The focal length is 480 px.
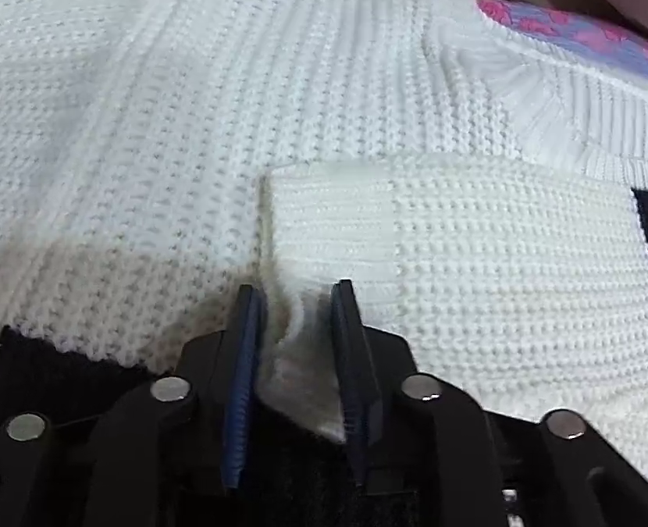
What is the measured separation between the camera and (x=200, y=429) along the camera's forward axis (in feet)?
0.239

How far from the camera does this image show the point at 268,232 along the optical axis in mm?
124

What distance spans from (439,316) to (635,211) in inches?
4.32

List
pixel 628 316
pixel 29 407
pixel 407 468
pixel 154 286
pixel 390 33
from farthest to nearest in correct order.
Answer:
pixel 390 33, pixel 628 316, pixel 154 286, pixel 29 407, pixel 407 468

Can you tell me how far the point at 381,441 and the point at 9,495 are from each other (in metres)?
0.057

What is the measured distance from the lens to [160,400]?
0.243ft

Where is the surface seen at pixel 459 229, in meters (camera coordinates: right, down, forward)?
(0.039, -0.009, 0.134)

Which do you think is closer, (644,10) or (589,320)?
(589,320)

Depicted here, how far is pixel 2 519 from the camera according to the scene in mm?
48

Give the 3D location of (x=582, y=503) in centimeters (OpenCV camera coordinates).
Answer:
(3.7, 3.6, 5.5)

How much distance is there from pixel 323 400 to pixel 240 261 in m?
0.041

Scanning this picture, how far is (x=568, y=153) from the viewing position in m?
0.166

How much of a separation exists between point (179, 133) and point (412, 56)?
9.5 cm

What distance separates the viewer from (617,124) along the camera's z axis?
0.183 m

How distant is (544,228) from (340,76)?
8.6cm

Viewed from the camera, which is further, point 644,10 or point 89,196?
point 644,10

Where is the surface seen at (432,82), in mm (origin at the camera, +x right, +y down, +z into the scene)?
(41, -65, 163)

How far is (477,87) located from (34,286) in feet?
0.524

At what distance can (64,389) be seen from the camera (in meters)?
0.098

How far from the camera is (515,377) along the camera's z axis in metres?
0.123

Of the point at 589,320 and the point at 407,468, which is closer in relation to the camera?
the point at 407,468

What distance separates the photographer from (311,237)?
0.409 feet

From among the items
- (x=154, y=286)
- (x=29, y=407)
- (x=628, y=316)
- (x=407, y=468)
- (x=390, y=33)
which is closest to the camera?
(x=407, y=468)
